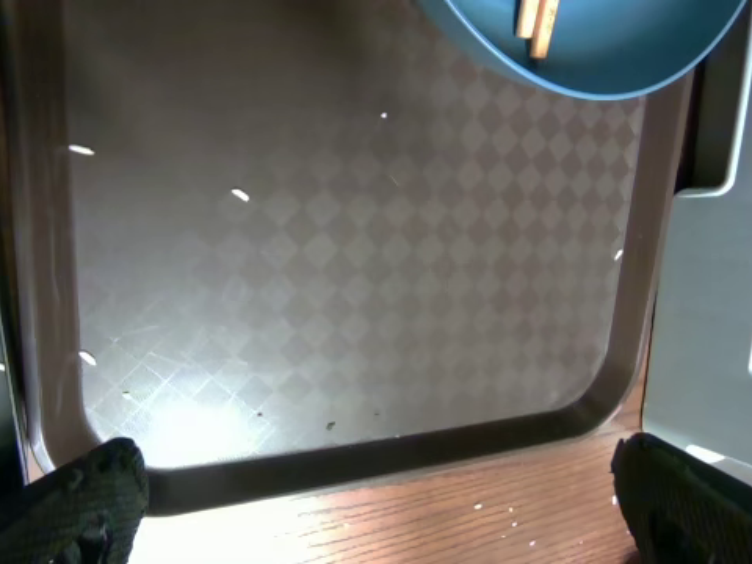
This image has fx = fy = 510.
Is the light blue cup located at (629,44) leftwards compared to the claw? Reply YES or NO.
NO

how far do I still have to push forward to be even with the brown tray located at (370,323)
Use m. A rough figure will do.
0.13 m

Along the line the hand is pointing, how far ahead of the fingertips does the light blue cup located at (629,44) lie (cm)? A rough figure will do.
19 cm

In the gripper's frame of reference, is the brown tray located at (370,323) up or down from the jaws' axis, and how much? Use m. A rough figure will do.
down 0.05 m

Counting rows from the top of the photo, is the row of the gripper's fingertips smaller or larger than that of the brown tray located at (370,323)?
larger

